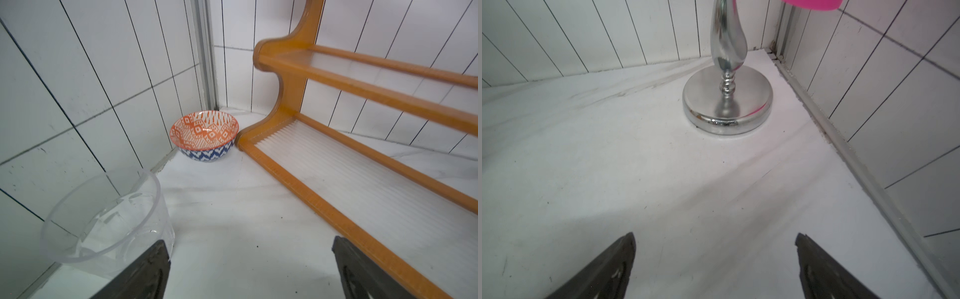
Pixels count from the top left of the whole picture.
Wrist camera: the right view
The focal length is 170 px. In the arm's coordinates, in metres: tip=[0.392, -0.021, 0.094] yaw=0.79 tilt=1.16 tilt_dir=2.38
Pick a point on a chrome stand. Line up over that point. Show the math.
Chrome stand: at (727, 103)
Going straight down, the gripper lands at: (717, 266)
Gap right in the picture ≈ 0.016 m
Gap up in the picture ≈ 0.188 m
Picture right, in the arm's axes = (cos(yaw), sin(yaw)) = (cos(0.79), sin(0.79)) = (0.704, 0.710)
Picture up, in the arm's axes = (-sin(yaw), cos(yaw)) = (-0.710, 0.704)
Move = gap right · picture right + gap up · picture up = 0.016 · (0.704, 0.710) + 0.188 · (-0.710, 0.704) = (-0.122, 0.144) m
Goal = tip + move = (0.392, -0.021) + (-0.122, 0.144) = (0.270, 0.123) m
Length of the move = √((-0.122)² + 0.144²) = 0.189 m
Lined up before moving (within 0.02 m)? 0.189 ≥ 0.02, so no
